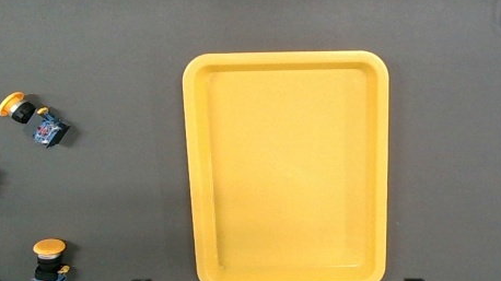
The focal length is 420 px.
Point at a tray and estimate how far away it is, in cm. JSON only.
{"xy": [287, 127], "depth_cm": 58.4}
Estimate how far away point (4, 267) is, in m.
0.628
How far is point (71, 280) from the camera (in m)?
0.632
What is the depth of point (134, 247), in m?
0.621
